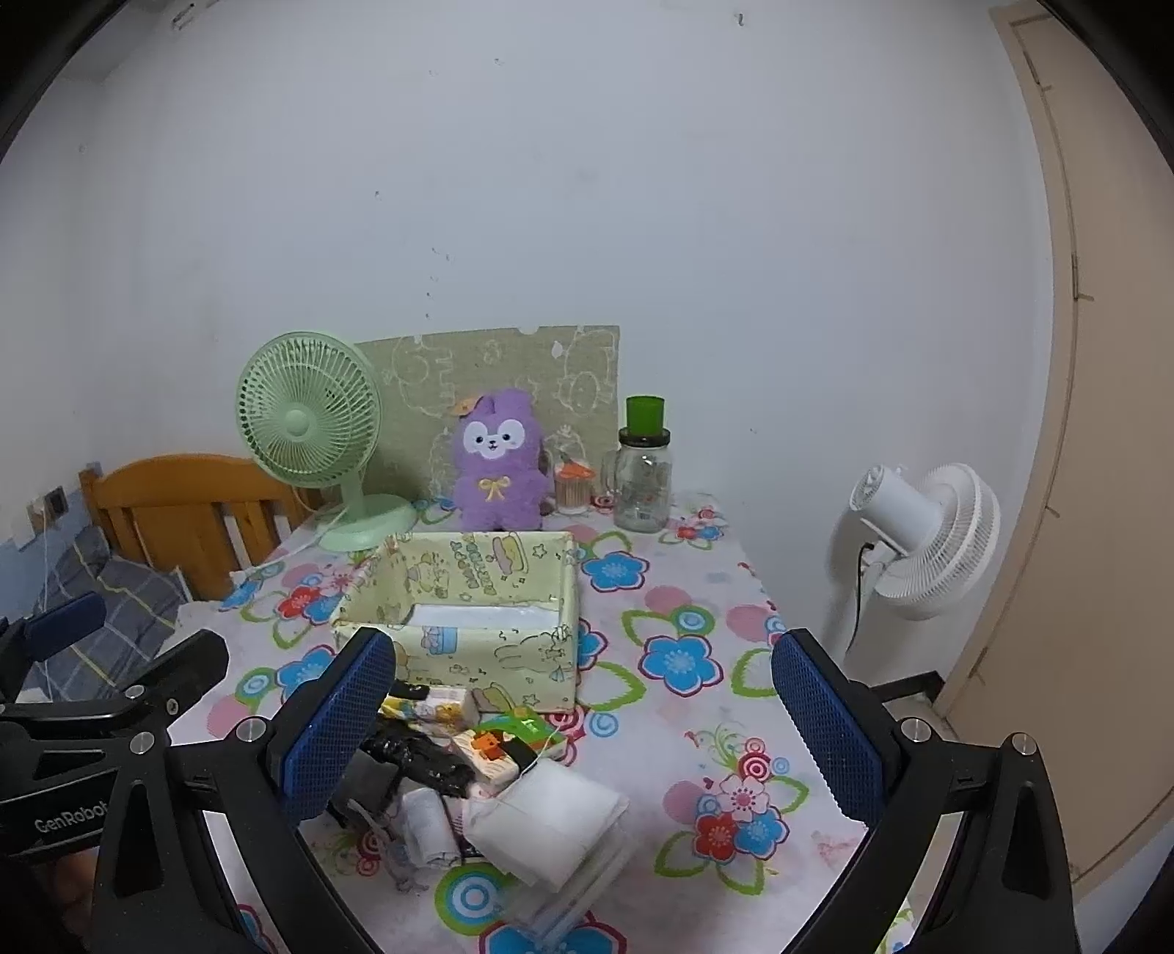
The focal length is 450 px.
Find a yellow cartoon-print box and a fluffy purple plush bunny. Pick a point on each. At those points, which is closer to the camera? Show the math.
Yellow cartoon-print box: pixel (523, 664), depth: about 32.3 cm
Fluffy purple plush bunny: pixel (499, 492), depth: about 62.3 cm
Depths: 32.3 < 62.3
Closer to the camera: yellow cartoon-print box
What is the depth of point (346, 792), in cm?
22.6
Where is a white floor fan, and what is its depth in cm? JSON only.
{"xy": [939, 528], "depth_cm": 57.1}
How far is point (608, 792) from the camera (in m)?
0.256
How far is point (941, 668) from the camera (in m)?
1.023
